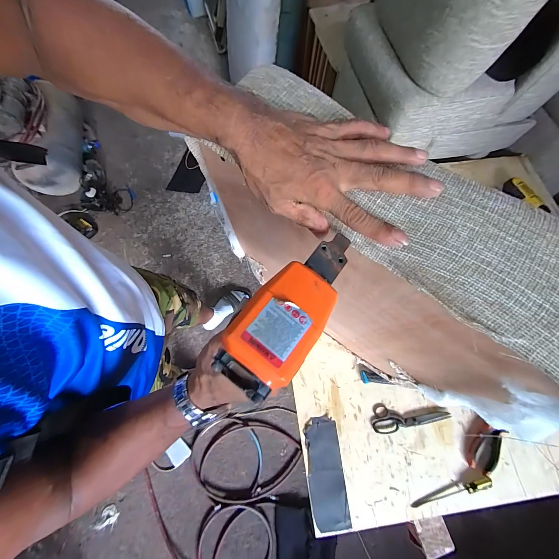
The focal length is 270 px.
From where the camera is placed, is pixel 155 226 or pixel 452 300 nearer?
pixel 452 300

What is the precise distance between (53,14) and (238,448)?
1.219 meters

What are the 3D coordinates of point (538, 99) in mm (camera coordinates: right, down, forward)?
(751, -523, 796)

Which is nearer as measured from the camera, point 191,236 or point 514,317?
point 514,317

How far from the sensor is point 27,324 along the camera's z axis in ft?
0.800

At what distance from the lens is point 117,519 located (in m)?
0.962

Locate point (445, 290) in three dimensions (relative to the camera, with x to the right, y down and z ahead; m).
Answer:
(0.142, 0.009, 0.236)

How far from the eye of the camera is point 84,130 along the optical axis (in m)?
1.593

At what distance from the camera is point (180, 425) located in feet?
0.980

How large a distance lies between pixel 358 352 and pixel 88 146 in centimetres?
186.9

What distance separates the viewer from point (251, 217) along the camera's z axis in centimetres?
42.9

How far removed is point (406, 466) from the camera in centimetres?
64.6

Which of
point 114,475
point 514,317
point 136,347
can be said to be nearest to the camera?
point 514,317

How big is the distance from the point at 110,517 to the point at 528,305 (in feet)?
4.465

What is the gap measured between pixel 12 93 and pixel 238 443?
5.760ft

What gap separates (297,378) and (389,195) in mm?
577

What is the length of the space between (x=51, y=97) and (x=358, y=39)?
1.505 metres

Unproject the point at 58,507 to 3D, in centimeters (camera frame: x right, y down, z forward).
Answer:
(-21.8, 22.5, 27.1)

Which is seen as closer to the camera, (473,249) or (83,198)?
(473,249)

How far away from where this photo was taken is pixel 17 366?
227 millimetres

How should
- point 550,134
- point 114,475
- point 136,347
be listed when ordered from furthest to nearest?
point 550,134, point 136,347, point 114,475

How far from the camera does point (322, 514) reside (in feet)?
2.004

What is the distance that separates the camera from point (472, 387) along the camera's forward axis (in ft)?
1.233
